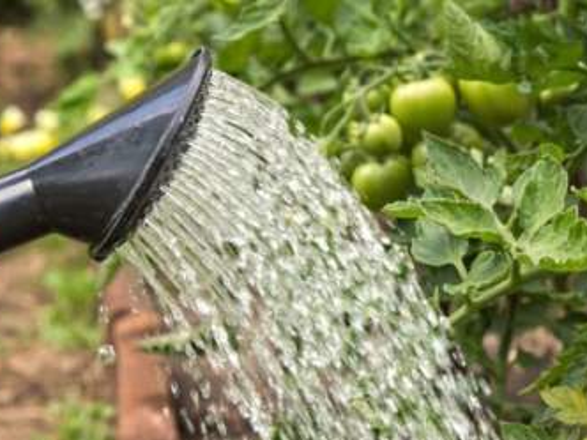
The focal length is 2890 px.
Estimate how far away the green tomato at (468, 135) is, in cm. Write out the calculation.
Endpoints: (451, 127), (486, 145)
Actual size ~ 2.7 cm
Size in the image = sqrt((486 - 451)**2 + (145 - 127)**2) = 39 px
Distance = focal length * actual size / size in the image = 2890 * 2.7 / 39 = 200.1 cm
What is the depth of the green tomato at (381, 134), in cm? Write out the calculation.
Endpoints: (358, 135), (404, 135)
Actual size ~ 2.9 cm
Size in the image = 404 - 358 = 46 px
Distance = focal length * actual size / size in the image = 2890 * 2.9 / 46 = 182.2 cm
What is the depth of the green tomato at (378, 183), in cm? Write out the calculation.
Endpoints: (350, 181), (413, 181)
Actual size ~ 4.1 cm
Size in the image = 413 - 350 = 63 px
Distance = focal length * actual size / size in the image = 2890 * 4.1 / 63 = 188.1 cm
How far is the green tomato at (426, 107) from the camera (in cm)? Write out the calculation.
Endpoints: (388, 111), (457, 97)
Actual size ~ 4.5 cm
Size in the image = sqrt((457 - 388)**2 + (111 - 97)**2) = 70 px
Distance = focal length * actual size / size in the image = 2890 * 4.5 / 70 = 185.8 cm
